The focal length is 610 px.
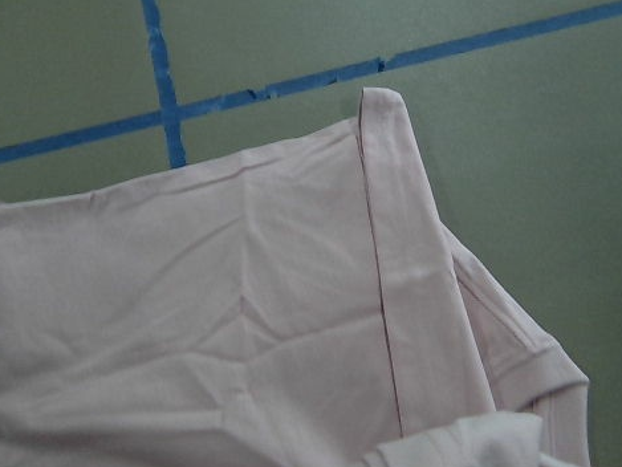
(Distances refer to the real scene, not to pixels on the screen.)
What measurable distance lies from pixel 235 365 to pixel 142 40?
0.686 ft

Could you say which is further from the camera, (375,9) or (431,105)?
(375,9)

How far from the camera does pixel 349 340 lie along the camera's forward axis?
0.998 feet

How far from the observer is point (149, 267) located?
0.326m

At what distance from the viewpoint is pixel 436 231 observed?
317 mm

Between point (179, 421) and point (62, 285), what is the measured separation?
96mm

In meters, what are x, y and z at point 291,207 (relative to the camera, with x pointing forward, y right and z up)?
(0.329, -0.011, 0.014)

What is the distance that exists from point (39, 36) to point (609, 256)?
358mm

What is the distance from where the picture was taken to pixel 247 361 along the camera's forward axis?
305 millimetres

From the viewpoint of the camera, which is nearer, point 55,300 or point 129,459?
point 129,459

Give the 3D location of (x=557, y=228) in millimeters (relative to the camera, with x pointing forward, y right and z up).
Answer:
(315, 130, 2)

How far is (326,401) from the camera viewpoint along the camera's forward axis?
0.295m

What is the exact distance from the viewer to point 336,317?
0.308 m

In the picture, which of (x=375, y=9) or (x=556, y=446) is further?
(x=375, y=9)

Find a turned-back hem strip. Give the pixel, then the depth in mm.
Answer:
(410, 273), 311 mm

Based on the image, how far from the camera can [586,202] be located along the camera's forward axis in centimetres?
31.9

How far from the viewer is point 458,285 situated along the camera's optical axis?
0.308m

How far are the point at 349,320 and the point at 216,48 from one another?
7.31 inches
